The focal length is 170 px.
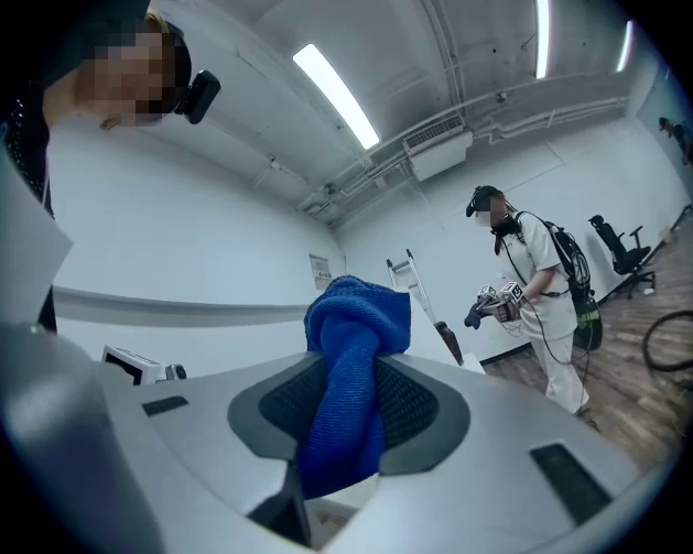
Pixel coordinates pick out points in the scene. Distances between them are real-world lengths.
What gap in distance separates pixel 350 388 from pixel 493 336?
2678 mm

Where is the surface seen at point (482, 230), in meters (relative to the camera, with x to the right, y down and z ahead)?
(1.937, -0.657, 1.947)

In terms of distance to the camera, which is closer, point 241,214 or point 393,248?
point 241,214

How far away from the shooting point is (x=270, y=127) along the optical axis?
148.9 cm

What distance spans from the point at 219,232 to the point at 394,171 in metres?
2.911

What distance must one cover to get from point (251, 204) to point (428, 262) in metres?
2.562

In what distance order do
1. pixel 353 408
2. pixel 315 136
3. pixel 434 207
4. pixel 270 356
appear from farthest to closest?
pixel 434 207 → pixel 315 136 → pixel 270 356 → pixel 353 408

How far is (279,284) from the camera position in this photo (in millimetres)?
1785

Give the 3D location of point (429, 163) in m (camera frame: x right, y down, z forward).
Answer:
(1.213, -1.670, 2.018)

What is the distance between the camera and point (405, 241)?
8.457 ft

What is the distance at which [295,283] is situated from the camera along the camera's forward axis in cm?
198.7

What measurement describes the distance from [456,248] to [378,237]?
4.233 feet

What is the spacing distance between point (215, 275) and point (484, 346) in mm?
3189

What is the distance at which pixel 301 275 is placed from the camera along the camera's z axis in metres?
2.126

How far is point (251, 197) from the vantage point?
1.859 meters

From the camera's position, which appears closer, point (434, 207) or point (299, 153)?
point (299, 153)

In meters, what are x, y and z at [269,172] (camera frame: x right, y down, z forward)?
(-1.049, -1.413, 1.925)

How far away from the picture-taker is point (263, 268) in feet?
5.551

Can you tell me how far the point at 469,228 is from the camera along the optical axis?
6.716 feet

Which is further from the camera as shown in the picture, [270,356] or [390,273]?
[390,273]

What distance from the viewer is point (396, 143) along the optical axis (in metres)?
2.140

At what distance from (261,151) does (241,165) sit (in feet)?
1.113

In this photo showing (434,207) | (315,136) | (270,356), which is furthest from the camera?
(434,207)
